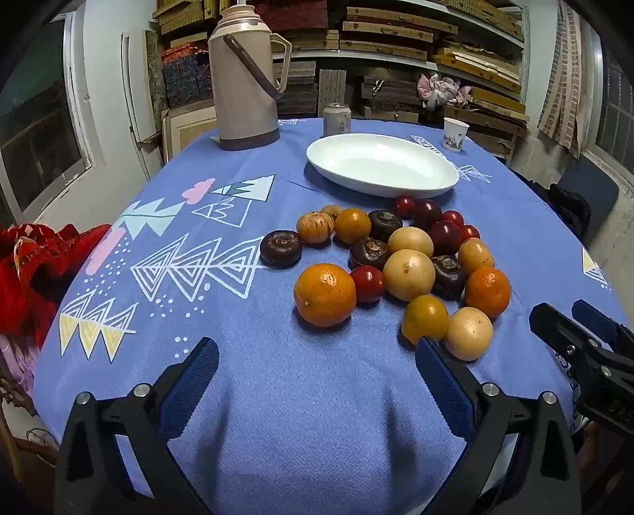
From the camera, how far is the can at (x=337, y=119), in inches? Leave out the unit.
19
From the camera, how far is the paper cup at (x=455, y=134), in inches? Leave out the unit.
19
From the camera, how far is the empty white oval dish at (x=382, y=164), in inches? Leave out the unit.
16
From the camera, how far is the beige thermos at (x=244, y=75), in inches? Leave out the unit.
15
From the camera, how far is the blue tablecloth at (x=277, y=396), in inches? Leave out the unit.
6
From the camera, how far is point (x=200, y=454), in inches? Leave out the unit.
4
